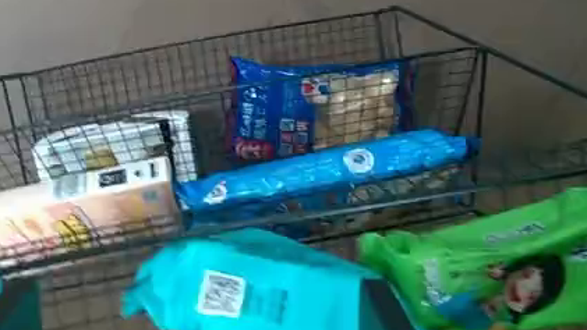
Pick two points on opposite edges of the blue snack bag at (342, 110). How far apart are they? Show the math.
Physical size ≈ 18.4 cm
Opposite edges: (231, 108), (409, 112)
Size in the image = √((409 - 231)² + (112 - 108)²) = 178 px
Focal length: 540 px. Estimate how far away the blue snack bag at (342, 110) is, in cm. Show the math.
Depth = focal length · physical size / size in the image = 540 · 18.4 / 178 = 55.8 cm
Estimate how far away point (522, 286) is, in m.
0.215
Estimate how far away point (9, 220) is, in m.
0.394
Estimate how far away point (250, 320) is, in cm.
19.8
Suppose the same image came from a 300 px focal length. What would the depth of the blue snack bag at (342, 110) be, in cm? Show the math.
Depth = focal length · physical size / size in the image = 300 · 18.4 / 178 = 31.0 cm
